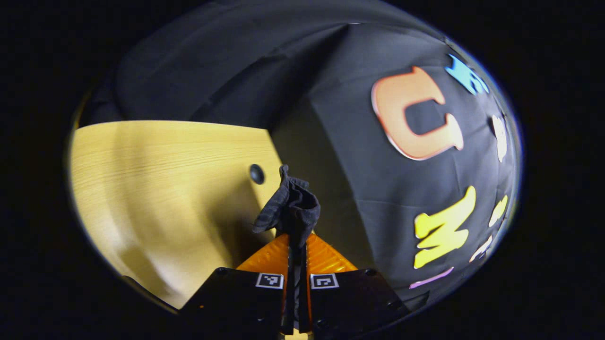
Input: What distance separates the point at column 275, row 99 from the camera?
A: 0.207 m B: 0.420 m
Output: B
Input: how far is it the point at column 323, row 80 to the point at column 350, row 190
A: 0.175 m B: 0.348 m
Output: B
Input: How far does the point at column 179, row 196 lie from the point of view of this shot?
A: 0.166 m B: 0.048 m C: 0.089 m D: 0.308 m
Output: A
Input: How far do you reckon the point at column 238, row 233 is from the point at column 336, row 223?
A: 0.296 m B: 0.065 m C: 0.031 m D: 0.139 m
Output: A
